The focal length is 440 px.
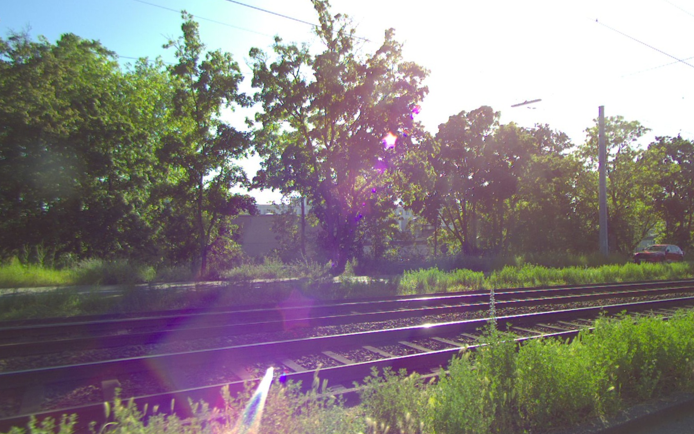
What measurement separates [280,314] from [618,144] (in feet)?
137

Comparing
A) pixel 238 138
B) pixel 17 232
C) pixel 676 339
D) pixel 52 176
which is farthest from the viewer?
pixel 52 176

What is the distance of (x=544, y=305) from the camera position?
9740 mm

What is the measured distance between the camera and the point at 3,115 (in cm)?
2033

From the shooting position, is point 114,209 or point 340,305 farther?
point 114,209

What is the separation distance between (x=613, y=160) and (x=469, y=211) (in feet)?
50.8

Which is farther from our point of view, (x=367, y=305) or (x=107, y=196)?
(x=107, y=196)

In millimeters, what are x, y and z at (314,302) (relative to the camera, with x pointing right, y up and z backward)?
(-720, -1809, -9646)

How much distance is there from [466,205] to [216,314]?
33819 millimetres

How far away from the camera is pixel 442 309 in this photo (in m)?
8.64

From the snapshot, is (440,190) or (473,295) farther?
(440,190)

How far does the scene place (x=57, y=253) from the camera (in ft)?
69.9

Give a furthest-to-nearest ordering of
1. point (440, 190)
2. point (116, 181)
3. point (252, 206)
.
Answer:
point (440, 190) > point (116, 181) > point (252, 206)

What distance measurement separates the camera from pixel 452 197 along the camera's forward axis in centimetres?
3110

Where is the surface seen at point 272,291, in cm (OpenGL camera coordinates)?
(-176, -170, -1036)

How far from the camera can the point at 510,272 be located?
15.1 m

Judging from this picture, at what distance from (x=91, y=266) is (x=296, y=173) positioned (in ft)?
27.8

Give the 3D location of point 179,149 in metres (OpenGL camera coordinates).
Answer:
(-5.91, 2.28, -15.71)

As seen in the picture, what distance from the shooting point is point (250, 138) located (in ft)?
54.9

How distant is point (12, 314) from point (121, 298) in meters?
1.78

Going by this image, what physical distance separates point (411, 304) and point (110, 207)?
1759 cm

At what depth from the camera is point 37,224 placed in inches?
799

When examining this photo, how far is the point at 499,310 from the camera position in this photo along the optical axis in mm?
9120
